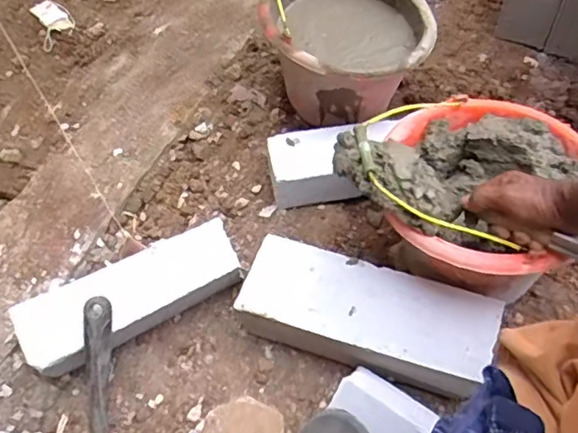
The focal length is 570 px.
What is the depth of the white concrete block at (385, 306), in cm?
75.4
